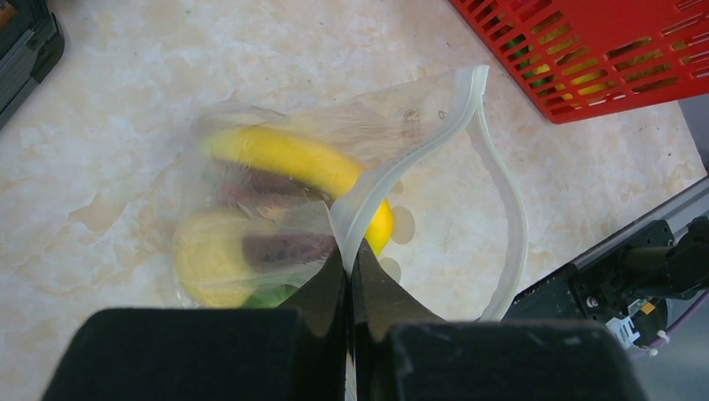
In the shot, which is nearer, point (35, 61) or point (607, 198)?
point (35, 61)

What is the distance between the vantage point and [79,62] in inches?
12.65

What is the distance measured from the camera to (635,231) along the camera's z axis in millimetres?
517

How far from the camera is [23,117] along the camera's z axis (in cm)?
30.3

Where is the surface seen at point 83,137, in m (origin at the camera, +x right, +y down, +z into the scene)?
(-0.227, -0.052, 0.316)

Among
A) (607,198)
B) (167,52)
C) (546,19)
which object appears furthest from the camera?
(607,198)

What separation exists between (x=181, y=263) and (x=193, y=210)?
46mm

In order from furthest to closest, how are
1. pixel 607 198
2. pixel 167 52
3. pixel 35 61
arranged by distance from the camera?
pixel 607 198 → pixel 167 52 → pixel 35 61

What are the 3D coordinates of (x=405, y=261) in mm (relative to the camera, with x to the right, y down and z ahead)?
(53, 64, 403)

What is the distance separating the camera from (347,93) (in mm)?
404

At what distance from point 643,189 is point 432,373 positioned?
0.653m

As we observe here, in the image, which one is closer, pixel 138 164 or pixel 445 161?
pixel 138 164

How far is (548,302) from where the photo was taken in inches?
17.95

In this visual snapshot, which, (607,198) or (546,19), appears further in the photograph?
(607,198)

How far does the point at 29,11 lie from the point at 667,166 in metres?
0.764

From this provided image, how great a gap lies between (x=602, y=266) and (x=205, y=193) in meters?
0.475

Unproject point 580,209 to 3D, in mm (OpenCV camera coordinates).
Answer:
(293, 12, 496)

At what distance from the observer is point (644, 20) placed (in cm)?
32.6

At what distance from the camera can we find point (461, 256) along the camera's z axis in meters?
0.426

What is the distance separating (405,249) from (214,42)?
0.280m

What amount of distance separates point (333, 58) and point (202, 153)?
0.168 meters

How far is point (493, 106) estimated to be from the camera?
46.8 cm

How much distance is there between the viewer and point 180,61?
35.0cm
